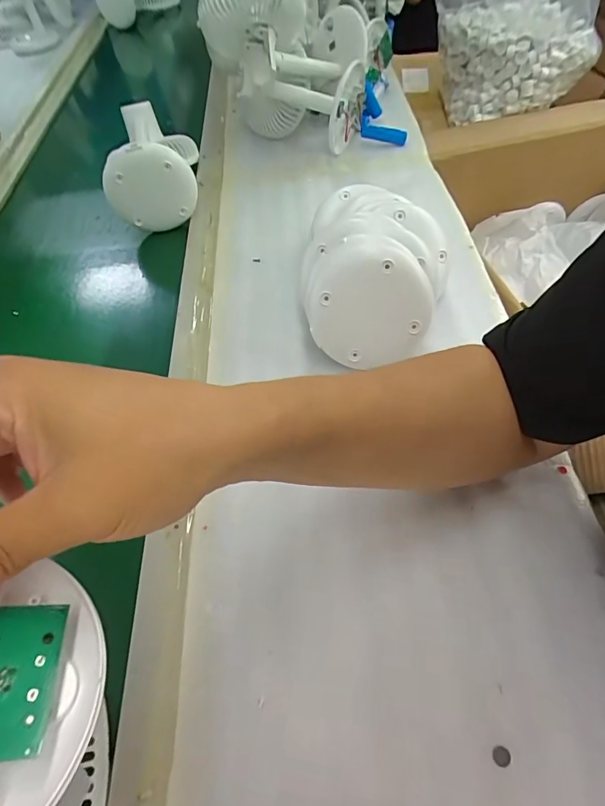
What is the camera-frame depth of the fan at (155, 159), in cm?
60.7
